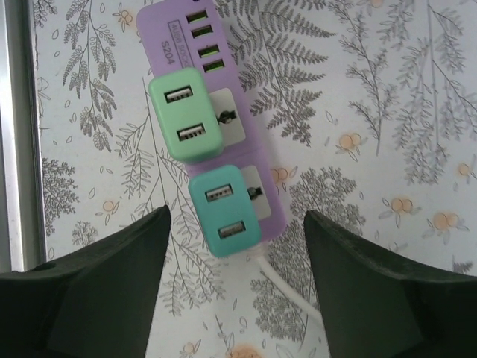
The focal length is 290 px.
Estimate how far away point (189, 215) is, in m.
0.209
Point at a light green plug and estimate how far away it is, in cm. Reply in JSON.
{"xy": [182, 115], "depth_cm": 13.2}
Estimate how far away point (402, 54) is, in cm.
21.5
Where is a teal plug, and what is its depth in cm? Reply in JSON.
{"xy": [223, 212], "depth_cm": 14.1}
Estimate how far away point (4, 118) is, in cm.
20.1
